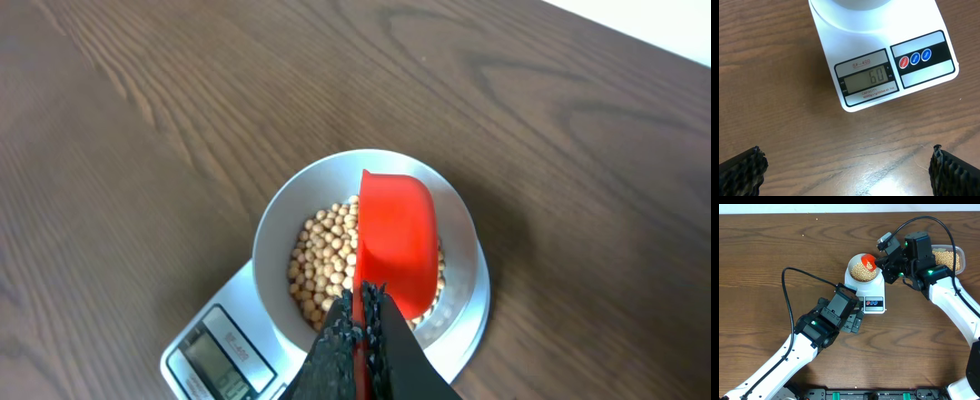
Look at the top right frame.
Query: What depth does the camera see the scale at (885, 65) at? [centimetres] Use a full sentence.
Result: The distance from the camera to the scale at (885, 65) is 21.7 centimetres.
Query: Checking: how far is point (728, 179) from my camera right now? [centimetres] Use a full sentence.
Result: The camera is separated from point (728, 179) by 7.1 centimetres.
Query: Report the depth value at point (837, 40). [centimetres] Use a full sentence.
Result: Measured from the camera, point (837, 40) is 22.0 centimetres away.
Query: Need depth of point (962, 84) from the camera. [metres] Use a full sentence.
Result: Seen from the camera, point (962, 84) lies at a depth of 0.228 metres.
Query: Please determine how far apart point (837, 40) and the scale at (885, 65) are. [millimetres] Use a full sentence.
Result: The real-world distance between point (837, 40) and the scale at (885, 65) is approximately 66 millimetres.
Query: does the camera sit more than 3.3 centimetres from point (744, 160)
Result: Yep.
